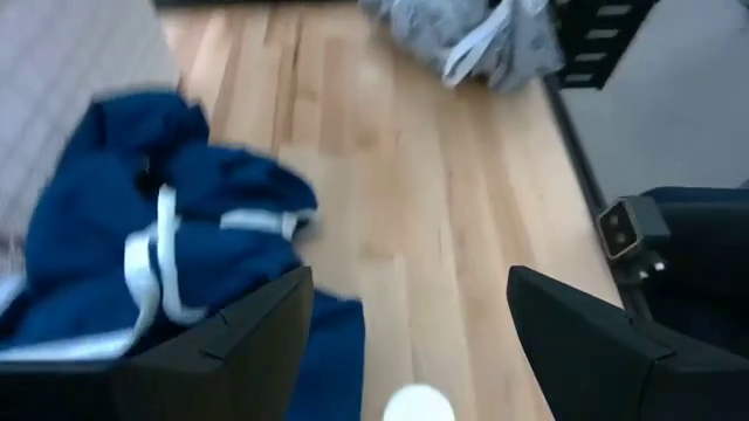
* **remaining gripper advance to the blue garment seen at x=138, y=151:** 0.19 m
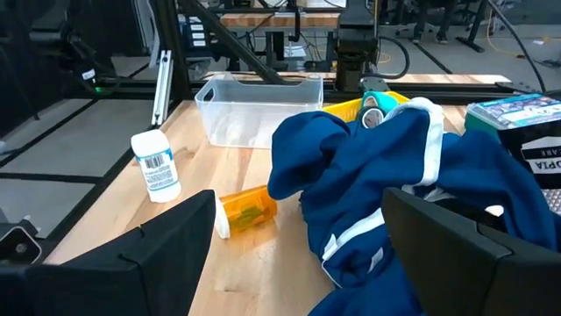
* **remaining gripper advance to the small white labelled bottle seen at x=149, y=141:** 0.22 m
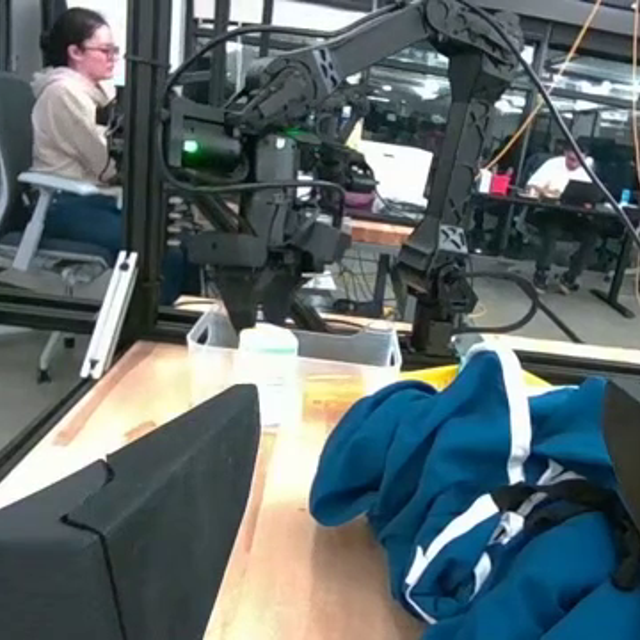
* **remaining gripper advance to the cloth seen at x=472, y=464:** 0.18 m
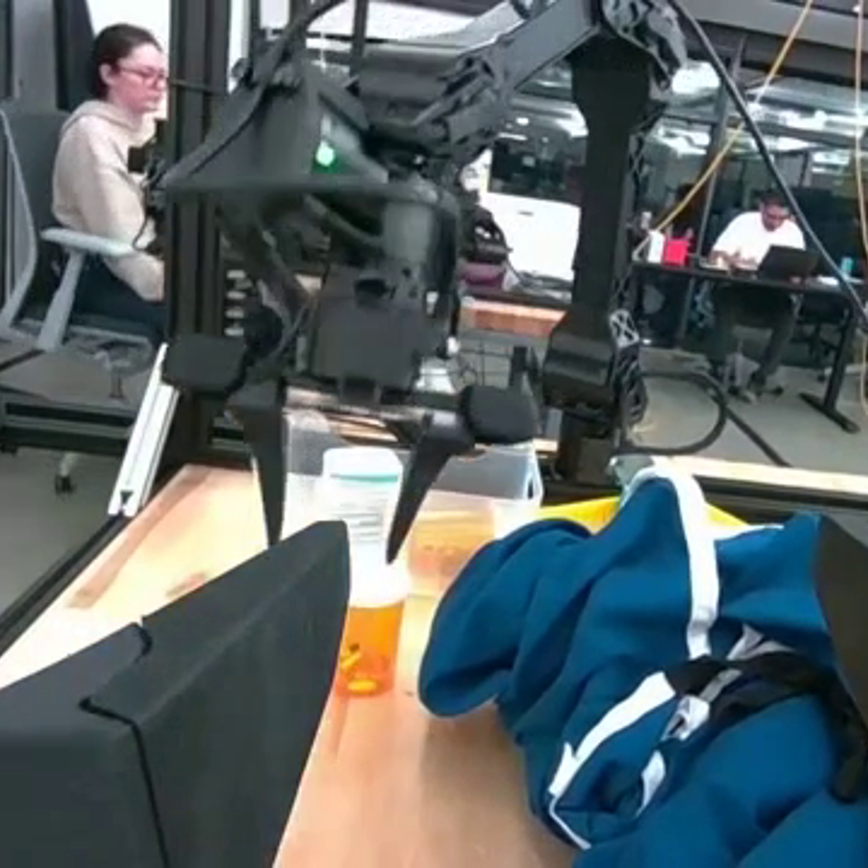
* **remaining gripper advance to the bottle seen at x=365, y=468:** 0.38 m
